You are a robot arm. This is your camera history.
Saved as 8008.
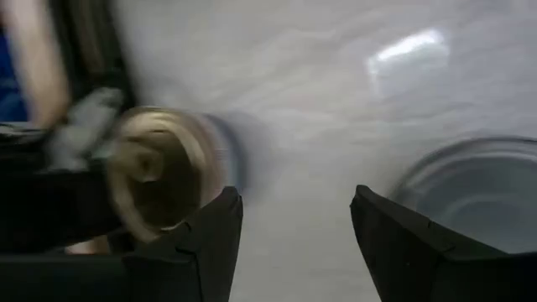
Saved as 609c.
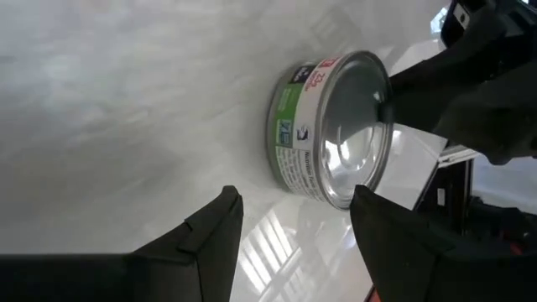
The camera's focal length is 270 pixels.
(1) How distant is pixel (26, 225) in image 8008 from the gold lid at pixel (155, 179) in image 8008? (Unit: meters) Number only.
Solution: 0.088
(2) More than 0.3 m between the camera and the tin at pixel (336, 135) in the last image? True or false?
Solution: False.
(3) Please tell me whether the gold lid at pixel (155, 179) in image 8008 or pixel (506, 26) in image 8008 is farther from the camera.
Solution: gold lid at pixel (155, 179) in image 8008
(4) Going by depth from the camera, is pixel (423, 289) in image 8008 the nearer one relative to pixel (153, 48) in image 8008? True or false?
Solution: True.
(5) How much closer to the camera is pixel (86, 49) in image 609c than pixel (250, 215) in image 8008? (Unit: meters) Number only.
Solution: 0.118
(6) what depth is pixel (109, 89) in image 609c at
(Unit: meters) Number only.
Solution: 0.092
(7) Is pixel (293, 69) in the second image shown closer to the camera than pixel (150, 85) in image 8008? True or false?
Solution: True.
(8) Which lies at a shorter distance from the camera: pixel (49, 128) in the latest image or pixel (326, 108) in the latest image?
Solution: pixel (49, 128) in the latest image
